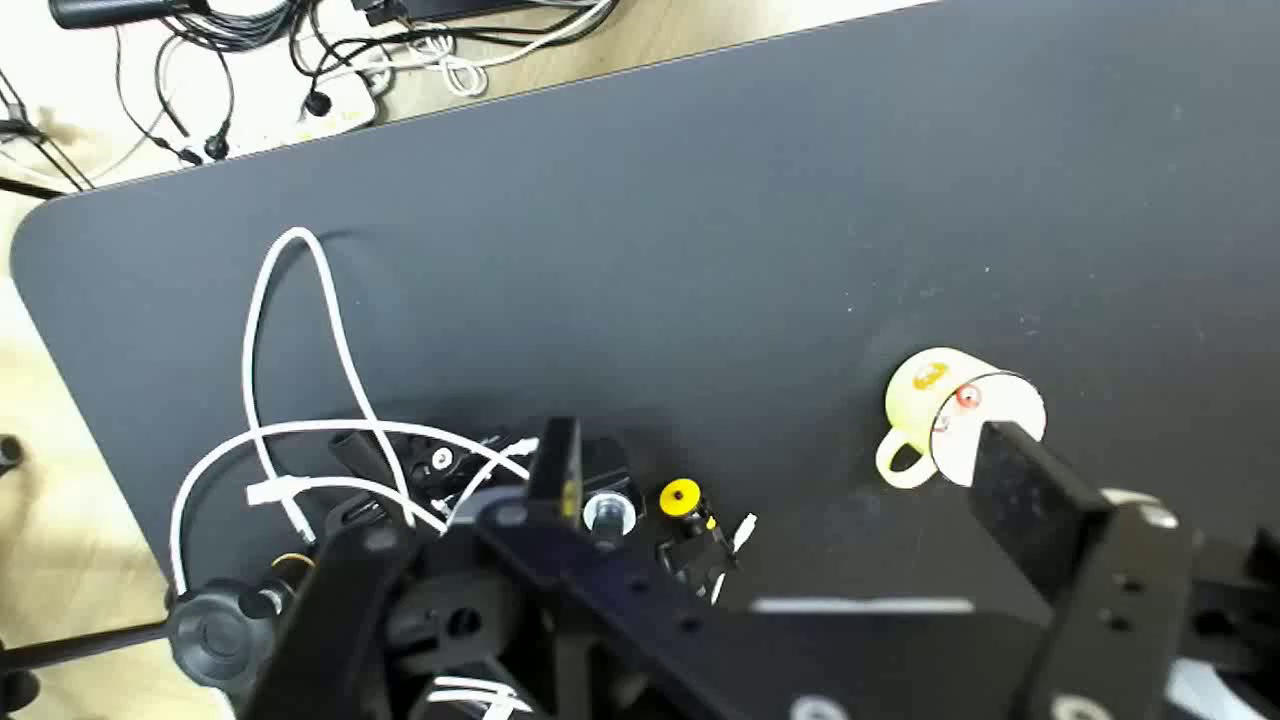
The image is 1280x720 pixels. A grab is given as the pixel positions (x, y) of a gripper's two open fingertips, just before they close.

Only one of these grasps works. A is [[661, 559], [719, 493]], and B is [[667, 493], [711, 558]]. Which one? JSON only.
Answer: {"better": "A", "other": "too_narrow"}

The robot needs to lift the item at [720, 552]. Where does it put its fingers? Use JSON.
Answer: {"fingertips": [[648, 546], [721, 506]]}

